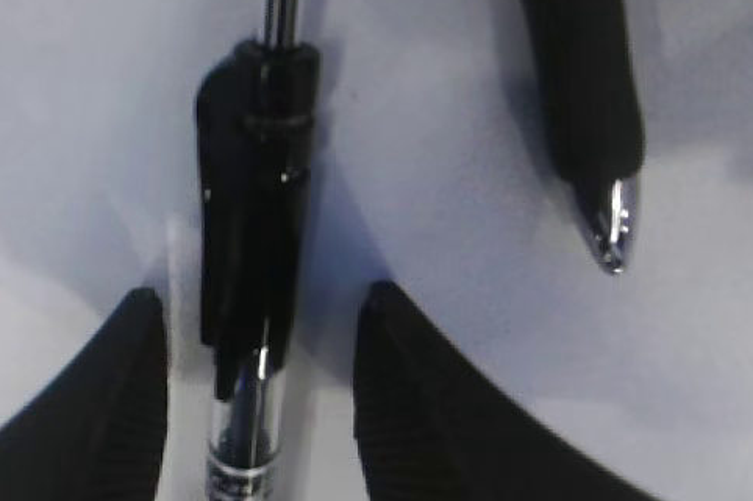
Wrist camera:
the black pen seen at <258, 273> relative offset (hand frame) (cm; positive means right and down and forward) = [+0.0, -1.3, -0.9]
